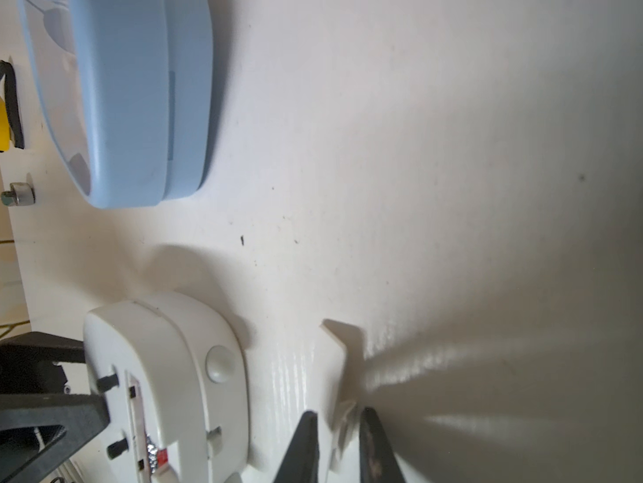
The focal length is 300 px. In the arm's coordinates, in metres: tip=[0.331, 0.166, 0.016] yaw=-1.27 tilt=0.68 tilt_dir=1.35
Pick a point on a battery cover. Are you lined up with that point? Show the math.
Battery cover: pixel (343, 353)
Where the gripper would land if it went straight down: (343, 419)
Error right in the picture ≈ 0.000 m
Error up in the picture ≈ 0.022 m
Picture right, in the arm's axes = (cos(yaw), sin(yaw)) = (cos(-1.27), sin(-1.27)) = (0.296, -0.955)
Picture up, in the arm's axes = (-sin(yaw), cos(yaw)) = (0.955, 0.296)
Move = error right × picture right + error up × picture up = 0.000 × (0.296, -0.955) + 0.022 × (0.955, 0.296) = (0.021, 0.007) m
New position = tip + move = (0.331, 0.166) + (0.021, 0.007) = (0.352, 0.173) m
Distance to move = √(0.021² + 0.007²) = 0.022 m
Lined up (within 0.02 m)? 0.022 ≥ 0.02, so no
